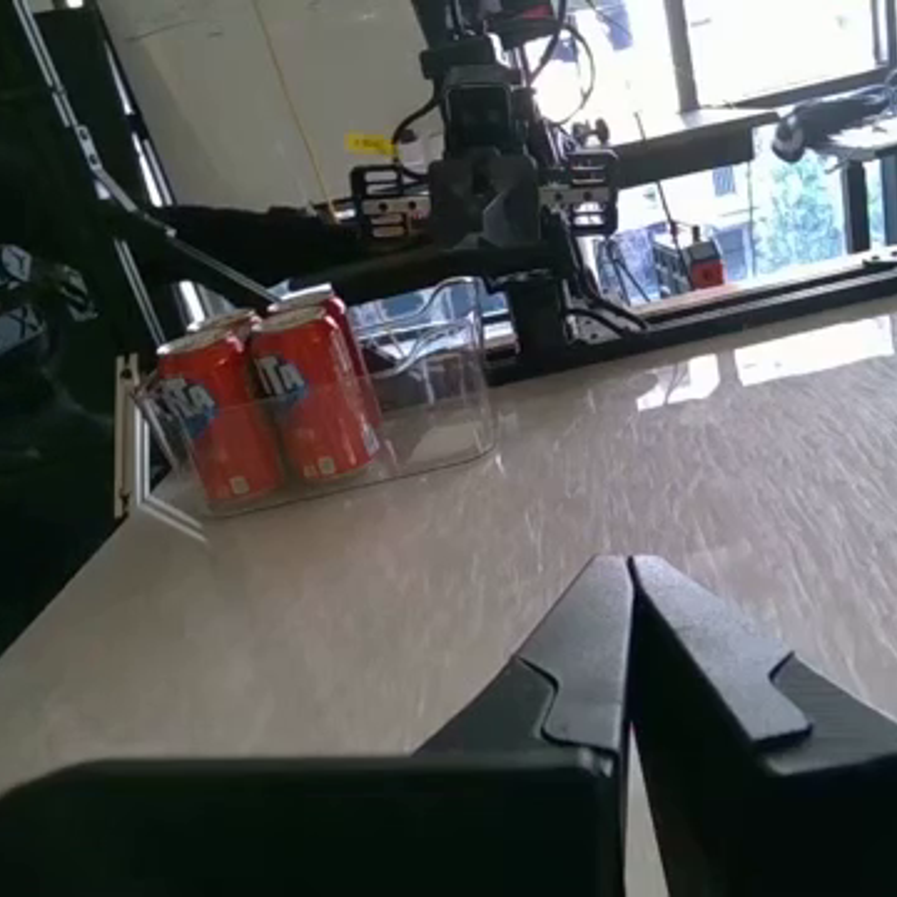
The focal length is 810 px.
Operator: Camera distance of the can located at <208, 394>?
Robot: ~586 mm
